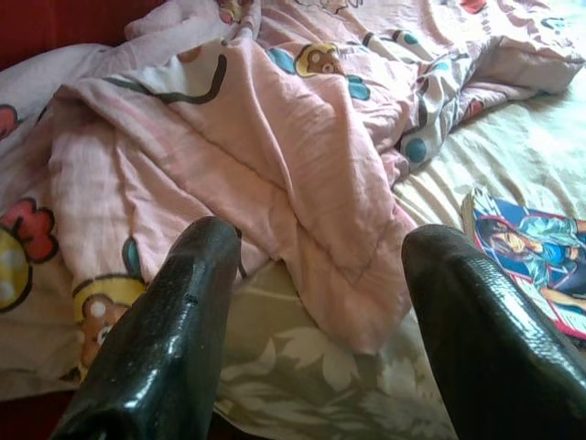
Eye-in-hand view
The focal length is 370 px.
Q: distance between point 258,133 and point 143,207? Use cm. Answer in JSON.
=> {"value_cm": 9.3}
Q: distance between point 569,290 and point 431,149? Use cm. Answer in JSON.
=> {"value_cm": 16.0}
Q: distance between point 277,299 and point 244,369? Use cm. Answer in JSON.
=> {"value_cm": 5.9}
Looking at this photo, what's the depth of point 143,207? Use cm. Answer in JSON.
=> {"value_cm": 23.8}
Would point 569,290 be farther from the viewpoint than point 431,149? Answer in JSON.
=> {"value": false}
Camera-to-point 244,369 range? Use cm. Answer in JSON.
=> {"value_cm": 26.5}
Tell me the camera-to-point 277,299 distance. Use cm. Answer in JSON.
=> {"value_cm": 25.6}
